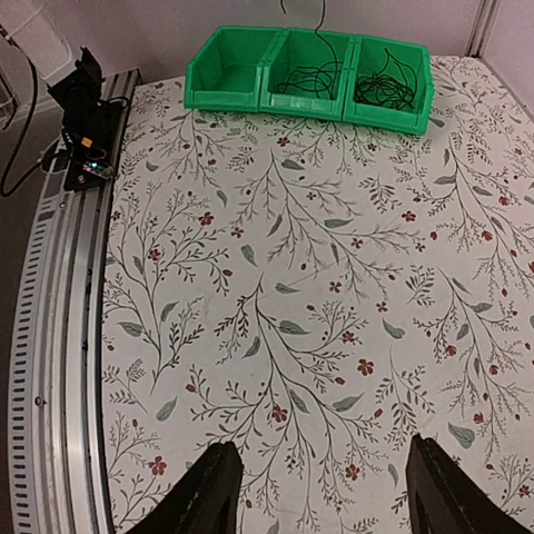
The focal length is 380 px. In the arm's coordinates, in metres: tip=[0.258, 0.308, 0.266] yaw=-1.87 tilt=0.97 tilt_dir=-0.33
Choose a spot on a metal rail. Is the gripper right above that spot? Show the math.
Metal rail: pixel (56, 447)
Spot straight below the gripper: (310, 463)
Offset right in the picture: about -0.268 m
Offset up in the picture: about -0.011 m (measured in the arm's xy plane; from this camera angle, the point appears above the landing spot)
Picture right, in the arm's axes = (cos(yaw), sin(yaw)) = (cos(-1.87), sin(-1.87)) = (-0.295, -0.956)
Picture up, in the arm's axes = (-sin(yaw), cos(yaw)) = (0.956, -0.295)
Move = offset right * picture right + offset up * picture up = -0.268 * (-0.295, -0.956) + (-0.011) * (0.956, -0.295) = (0.069, 0.259) m
New position = tip + move = (0.258, 0.308) + (0.069, 0.259) = (0.327, 0.567) m
Distance to move = sqrt(0.069^2 + 0.259^2) = 0.268 m
Lined up (within 0.02 m)? 0.268 >= 0.02, so no
